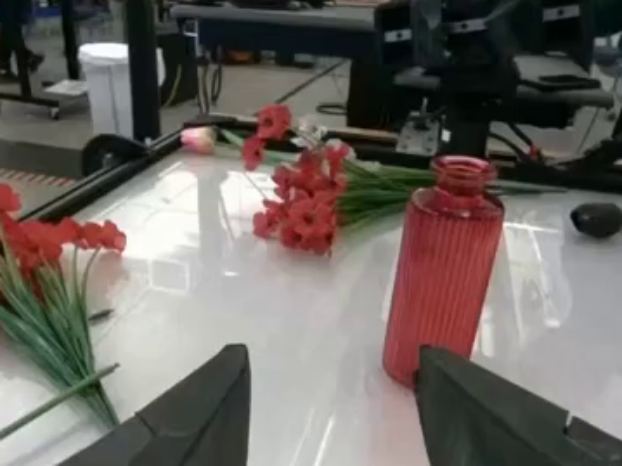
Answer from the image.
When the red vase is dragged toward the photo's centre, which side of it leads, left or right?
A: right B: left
B

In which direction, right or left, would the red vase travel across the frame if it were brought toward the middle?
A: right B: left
B

